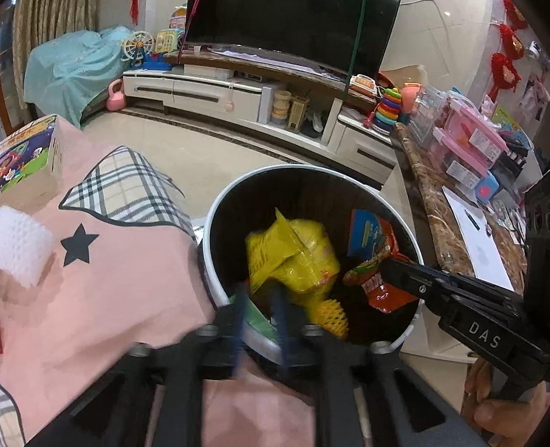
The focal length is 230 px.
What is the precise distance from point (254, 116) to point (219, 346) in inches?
49.24

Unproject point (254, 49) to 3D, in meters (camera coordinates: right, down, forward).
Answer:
(-0.098, -1.013, 1.034)

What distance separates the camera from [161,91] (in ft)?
3.88

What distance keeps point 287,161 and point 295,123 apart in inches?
9.21

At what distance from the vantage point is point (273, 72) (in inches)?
38.75

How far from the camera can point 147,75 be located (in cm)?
112.1

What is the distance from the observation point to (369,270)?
0.17 meters

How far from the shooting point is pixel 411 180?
493 mm

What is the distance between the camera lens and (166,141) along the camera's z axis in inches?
44.57

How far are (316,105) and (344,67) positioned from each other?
0.29 meters

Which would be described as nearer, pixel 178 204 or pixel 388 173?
pixel 178 204

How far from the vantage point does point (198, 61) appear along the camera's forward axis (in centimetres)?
102.6

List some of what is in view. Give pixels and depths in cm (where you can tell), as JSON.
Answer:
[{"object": "white foam net", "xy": [18, 251]}, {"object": "marble counter", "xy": [437, 224], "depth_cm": 34.1}, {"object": "orange snack packet", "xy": [375, 264], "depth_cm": 16.7}, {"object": "pink tablecloth", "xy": [121, 283], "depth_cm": 14.5}, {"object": "yellow snack packet", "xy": [292, 257]}, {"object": "colourful box", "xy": [14, 165]}]

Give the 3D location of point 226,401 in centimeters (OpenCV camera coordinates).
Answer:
(-2.9, 11.4, 11.0)

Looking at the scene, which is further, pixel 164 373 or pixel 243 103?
pixel 243 103

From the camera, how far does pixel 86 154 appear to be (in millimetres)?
245

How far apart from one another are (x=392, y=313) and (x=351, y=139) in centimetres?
102.2

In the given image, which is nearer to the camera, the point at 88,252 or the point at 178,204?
the point at 88,252
